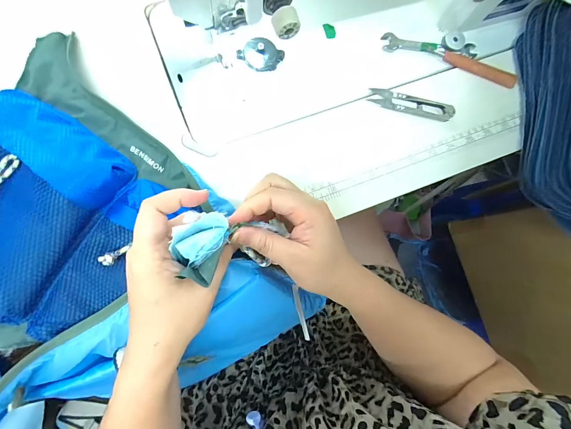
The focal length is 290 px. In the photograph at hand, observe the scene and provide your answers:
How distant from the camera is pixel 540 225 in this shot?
1.283 ft

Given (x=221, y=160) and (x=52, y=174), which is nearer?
(x=52, y=174)

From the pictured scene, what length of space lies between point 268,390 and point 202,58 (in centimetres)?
39.0

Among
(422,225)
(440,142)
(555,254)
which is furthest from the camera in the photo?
(422,225)

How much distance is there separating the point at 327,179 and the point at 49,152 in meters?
0.259

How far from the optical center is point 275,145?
1.063 feet

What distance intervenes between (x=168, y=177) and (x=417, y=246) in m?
0.718

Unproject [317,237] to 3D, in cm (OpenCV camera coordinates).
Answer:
(2.4, 1.7, 21.8)

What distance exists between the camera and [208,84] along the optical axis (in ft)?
1.054

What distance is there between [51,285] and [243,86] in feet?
0.904

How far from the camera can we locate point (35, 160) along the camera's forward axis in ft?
0.798

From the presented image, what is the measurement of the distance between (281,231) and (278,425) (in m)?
0.190

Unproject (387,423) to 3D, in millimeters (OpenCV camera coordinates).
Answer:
(88, 181, 250)

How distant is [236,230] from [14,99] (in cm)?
24.4

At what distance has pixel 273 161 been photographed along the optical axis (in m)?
0.319

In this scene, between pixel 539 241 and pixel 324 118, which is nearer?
pixel 324 118

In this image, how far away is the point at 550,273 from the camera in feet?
1.345

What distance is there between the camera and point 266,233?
220 mm

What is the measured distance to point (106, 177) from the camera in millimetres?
256

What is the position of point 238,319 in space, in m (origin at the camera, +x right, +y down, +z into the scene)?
(-0.048, 0.107, 0.297)

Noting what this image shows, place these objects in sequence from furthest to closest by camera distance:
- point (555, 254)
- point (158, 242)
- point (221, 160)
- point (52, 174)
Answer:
1. point (555, 254)
2. point (221, 160)
3. point (52, 174)
4. point (158, 242)

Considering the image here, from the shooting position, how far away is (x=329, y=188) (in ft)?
1.037

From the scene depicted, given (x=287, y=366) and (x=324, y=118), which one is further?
(x=287, y=366)
